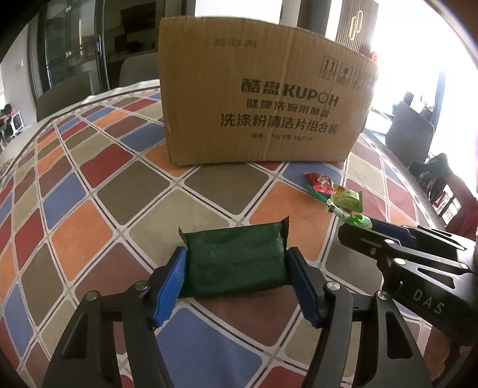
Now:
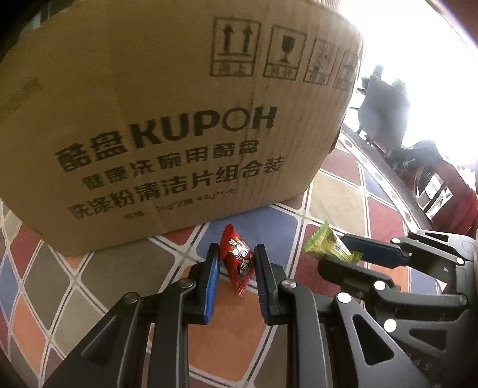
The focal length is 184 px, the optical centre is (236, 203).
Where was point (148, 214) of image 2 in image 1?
[265, 138]
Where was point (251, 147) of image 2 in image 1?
[326, 114]
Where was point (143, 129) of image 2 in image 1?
[289, 88]
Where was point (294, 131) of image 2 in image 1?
[344, 111]
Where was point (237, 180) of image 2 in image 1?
[315, 132]
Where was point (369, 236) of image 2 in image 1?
[387, 197]
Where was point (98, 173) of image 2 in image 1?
[258, 99]
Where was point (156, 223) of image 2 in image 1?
[264, 149]
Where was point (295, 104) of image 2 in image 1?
[346, 97]
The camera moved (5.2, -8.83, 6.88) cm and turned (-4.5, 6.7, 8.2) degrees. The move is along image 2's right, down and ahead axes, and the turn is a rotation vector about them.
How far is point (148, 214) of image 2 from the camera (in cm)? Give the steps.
In image 1: (265, 138)
Lens distortion: too large to triangulate
Estimated depth ≈ 10.4 cm
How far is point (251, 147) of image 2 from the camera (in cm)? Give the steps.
In image 1: (326, 114)
Lens distortion: too large to triangulate
Estimated depth ≈ 9.2 cm
